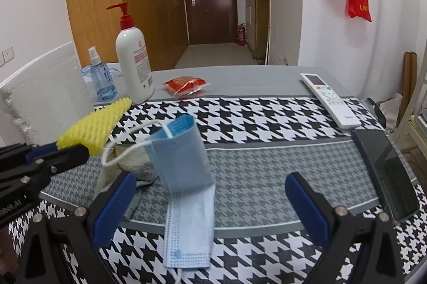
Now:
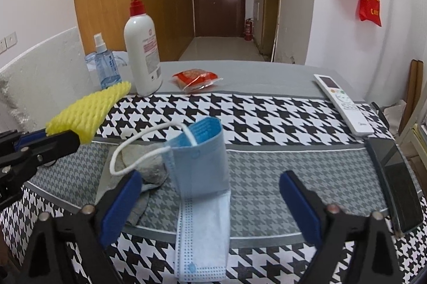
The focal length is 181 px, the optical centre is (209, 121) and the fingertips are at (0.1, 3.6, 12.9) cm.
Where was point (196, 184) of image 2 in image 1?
[180, 177]
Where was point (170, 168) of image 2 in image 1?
[154, 161]
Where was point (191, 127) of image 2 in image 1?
[170, 124]
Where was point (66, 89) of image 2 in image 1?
[64, 100]
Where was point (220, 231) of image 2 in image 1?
[204, 221]
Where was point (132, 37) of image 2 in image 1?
[123, 49]
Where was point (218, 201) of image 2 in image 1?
[203, 195]
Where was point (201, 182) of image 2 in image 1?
[184, 175]
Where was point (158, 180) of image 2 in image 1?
[149, 177]
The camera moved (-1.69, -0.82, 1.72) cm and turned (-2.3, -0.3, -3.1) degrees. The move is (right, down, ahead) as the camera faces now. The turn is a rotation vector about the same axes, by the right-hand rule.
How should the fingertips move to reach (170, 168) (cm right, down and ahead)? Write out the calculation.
Match in image 1: (154, 161)
Lens distortion: small
With the camera's turn undone = (154, 161) rotated by (2.3, 0.3, 3.1) degrees = (154, 150)
Parallax in y = 150 − 168 = -18 px
Pixels from centre = 150 − 121 = 29 px
Depth = (focal length × move down − pixels from centre × move ahead) / parallax = (181 × (-0.82) − 29 × 1.72) / (-18) = (-148.42 − 49.88) / (-18) = -198.3 / (-18) = 11.0 cm
Right of the camera ≈ -2.5 cm
Down from the camera ≈ 3.0 cm
Offset = (right, down, depth) − fingertips = (-2.5, 3.0, 11.0) − (0.1, 3.6, 12.9) = (-2.6, -0.6, -1.9) cm
Is that point where the fingertips would close? maybe
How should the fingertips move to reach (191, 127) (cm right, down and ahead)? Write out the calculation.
Match in image 1: (170, 124)
Lens distortion: small
With the camera's turn undone = (170, 124) rotated by (2.3, 0.3, 3.1) degrees = (171, 115)
Parallax in x = 171 − 191 = -20 px
Pixels from centre = 171 − 209 = -38 px
Depth = (focal length × move right − pixels from centre × move ahead) / parallax = (181 × (-1.69) − (-38) × 1.72) / (-20) = (-305.89 − (-65.36)) / (-20) = -240.53 / (-20) = 12.0 cm
Right of the camera = (x − centre x) × depth / focal length = (191 − 209) × 12.0 / 181 = -1.2 cm
Down from the camera = (y − centre y) × depth / focal length = (127 − 121) × 12.0 / 181 = 0.4 cm
Offset = (right, down, depth) − fingertips = (-1.2, 0.4, 12.0) − (0.1, 3.6, 12.9) = (-1.3, -3.2, -0.9) cm
Is that point where the fingertips would close? no
